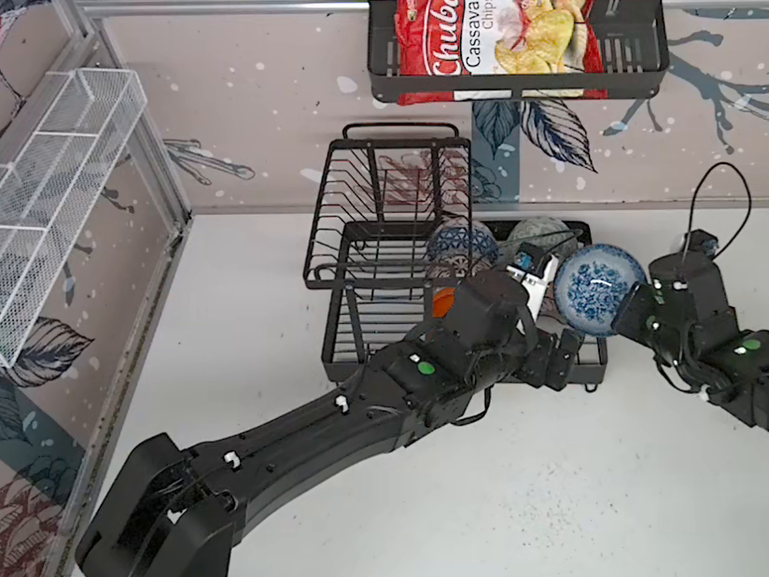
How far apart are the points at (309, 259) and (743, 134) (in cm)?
79.5
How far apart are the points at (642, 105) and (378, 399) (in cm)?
79.4
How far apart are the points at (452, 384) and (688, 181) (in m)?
0.83
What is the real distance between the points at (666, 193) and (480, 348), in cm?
77.6
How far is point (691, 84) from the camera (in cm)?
112.1
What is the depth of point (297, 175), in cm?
124.7
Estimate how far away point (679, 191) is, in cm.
128.4
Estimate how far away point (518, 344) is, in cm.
71.1
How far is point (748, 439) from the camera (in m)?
0.95
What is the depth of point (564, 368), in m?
0.73
